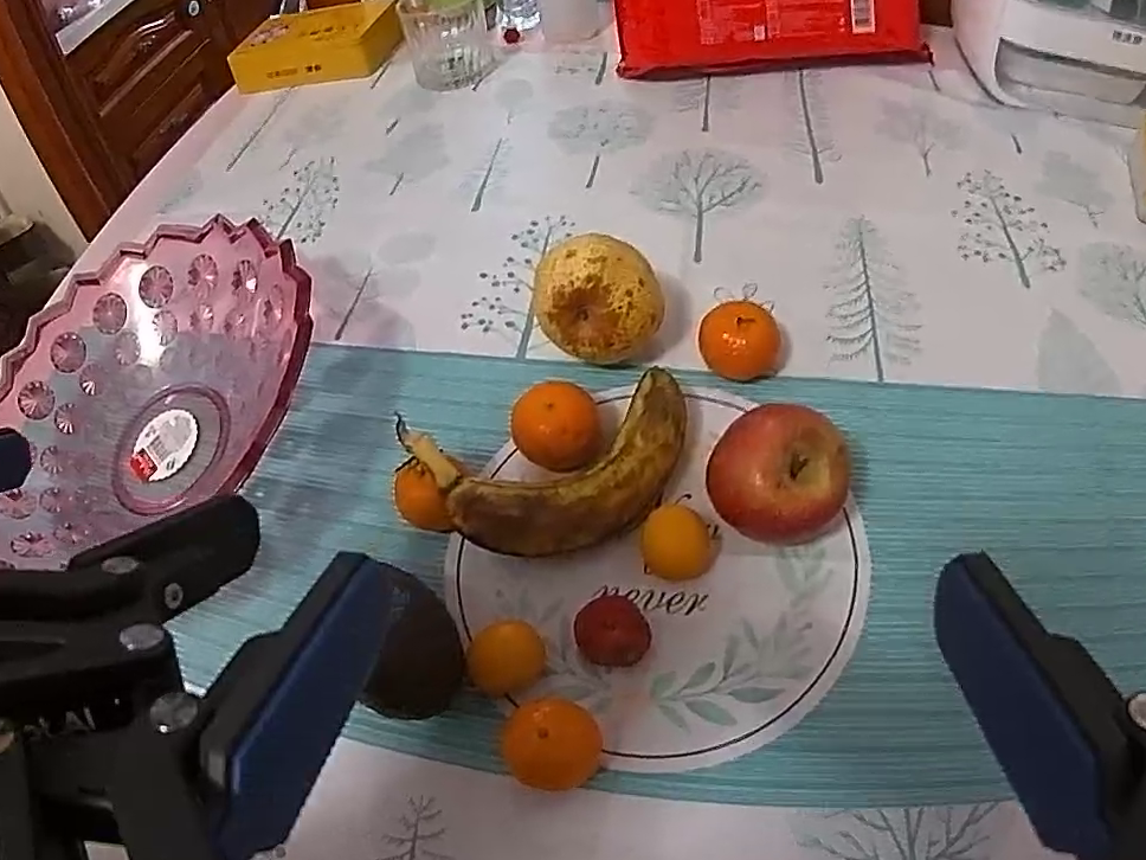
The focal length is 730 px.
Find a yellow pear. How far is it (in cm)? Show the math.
Location: (598, 300)
Opposite edges: (534, 273), (661, 324)
Size in pixels = √((661 - 534)² + (324 - 273)²) = 137 px
Real size ≈ 7.2 cm
Depth = focal length · real size / size in pixels = 730 · 7.2 / 137 = 38.4 cm
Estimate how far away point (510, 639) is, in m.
0.286
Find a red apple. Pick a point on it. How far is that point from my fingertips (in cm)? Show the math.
Where the fingertips would meet: at (667, 554), depth ≈ 12.9 cm
Red apple: at (779, 474), depth ≈ 30.5 cm
Forward = object depth - fingertip depth = 30.5 - 12.9 = 17.6 cm
Right of the fingertips ≈ 4.9 cm
Down from the fingertips ≈ 1.5 cm
Straight-line distance = √(forward² + right² + down²) = √(17.6² + 4.9² + 1.5²) = 18.3 cm
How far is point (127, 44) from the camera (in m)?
1.135
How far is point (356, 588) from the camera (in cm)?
10.5
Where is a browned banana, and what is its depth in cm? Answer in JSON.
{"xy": [590, 477], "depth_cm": 32.9}
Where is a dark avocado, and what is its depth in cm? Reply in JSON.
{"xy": [418, 661], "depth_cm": 26.1}
